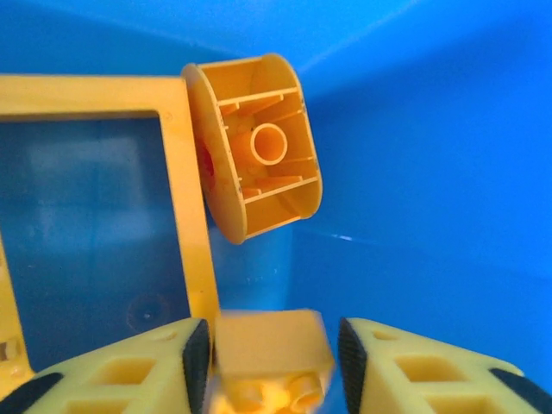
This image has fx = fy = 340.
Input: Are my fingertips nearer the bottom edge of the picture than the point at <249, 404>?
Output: No.
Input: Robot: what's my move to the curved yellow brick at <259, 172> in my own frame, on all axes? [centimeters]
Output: Shift 0.5 centimeters to the left, 3.0 centimeters up and 4.8 centimeters forward.
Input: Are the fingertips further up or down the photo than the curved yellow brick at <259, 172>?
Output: In the photo, the fingertips appear further down.
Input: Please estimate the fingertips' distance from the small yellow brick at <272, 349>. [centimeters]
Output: I'd put it at 0.6 centimeters.
